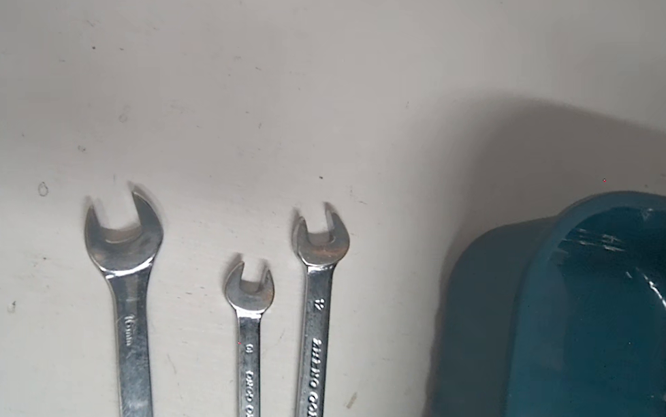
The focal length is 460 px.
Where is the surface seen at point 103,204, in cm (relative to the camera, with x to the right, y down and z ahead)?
(-10.1, -0.2, 18.6)

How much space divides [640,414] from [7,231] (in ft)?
1.094

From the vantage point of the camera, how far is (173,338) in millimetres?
193

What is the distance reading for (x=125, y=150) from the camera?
0.629 feet

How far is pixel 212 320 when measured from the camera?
0.658ft

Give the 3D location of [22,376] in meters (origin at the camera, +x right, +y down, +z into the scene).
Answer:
(-0.130, 0.066, 0.168)

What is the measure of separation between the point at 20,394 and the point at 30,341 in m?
0.021

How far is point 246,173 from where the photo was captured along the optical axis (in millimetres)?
212

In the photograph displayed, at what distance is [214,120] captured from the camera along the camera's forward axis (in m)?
0.208

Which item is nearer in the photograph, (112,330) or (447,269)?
(112,330)

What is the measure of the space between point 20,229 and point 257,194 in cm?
10.5

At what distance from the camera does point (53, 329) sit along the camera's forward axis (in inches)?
6.85

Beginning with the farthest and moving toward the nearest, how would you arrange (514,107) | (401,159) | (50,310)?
(514,107), (401,159), (50,310)

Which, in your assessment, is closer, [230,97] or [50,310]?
[50,310]

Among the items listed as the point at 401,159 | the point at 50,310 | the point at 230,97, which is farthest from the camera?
the point at 401,159

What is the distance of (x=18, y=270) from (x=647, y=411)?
0.329m

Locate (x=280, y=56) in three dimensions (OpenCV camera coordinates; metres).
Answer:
(-0.027, -0.068, 0.223)

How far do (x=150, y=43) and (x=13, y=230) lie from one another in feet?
0.323

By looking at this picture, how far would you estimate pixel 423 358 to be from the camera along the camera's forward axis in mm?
240

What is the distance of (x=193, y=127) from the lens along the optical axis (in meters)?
0.204

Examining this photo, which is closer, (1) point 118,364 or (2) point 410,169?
(1) point 118,364

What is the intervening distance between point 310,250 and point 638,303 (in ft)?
0.617

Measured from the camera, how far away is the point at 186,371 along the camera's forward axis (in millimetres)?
195
